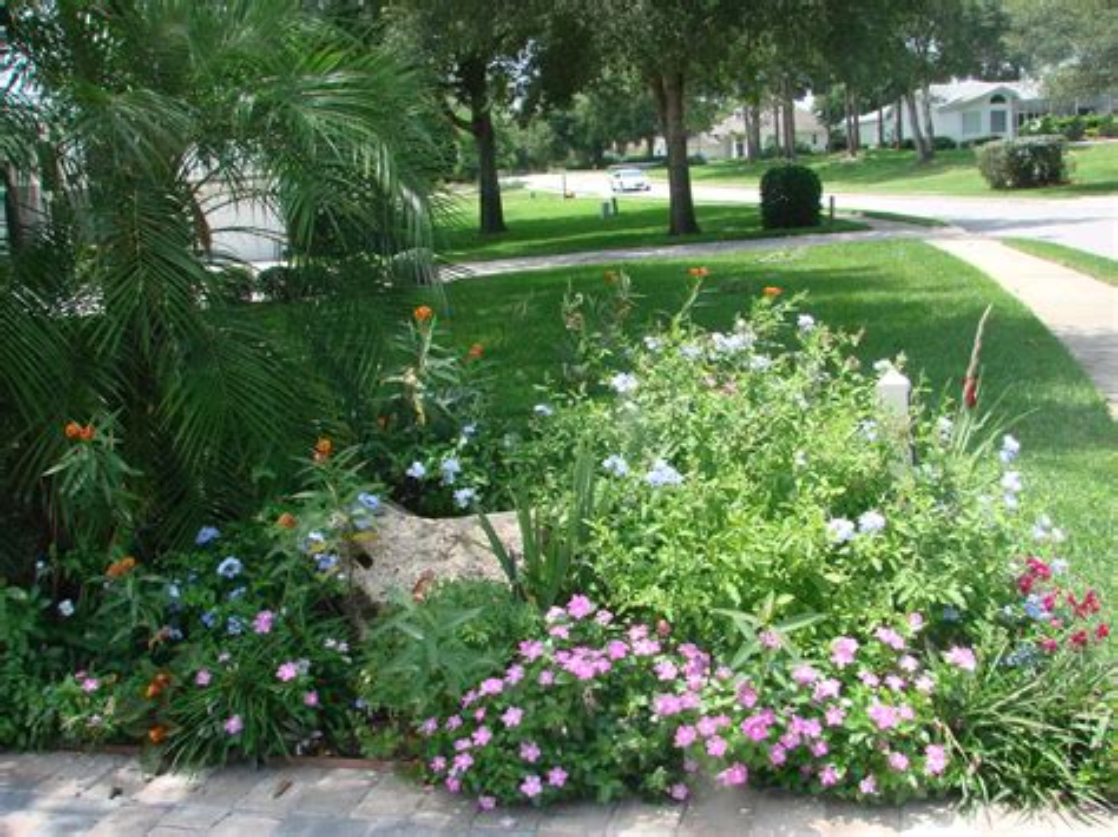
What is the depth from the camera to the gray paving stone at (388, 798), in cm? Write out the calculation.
Edges: (350, 815), (425, 794)
Real size across the line of sight ≈ 22.2 cm
Size in pixels = √((425 − 350)² + (815 − 794)²) = 78 px
Focal length ≈ 1240 px
Depth = focal length × real size ÷ size in pixels = 1240 × 22.2 ÷ 78 = 352.9 cm
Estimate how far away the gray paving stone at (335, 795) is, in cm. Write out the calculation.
Edges: (316, 814), (370, 771)
Real size across the line of sight ≈ 19.8 cm
Size in pixels = √((370 − 316)² + (814 − 771)²) = 69 px
Depth = focal length × real size ÷ size in pixels = 1240 × 19.8 ÷ 69 = 355.8 cm
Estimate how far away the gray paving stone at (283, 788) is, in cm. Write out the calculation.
Edges: (233, 814), (321, 773)
Real size across the line of sight ≈ 28.0 cm
Size in pixels = √((321 − 233)² + (814 − 773)²) = 97 px
Depth = focal length × real size ÷ size in pixels = 1240 × 28.0 ÷ 97 = 357.9 cm
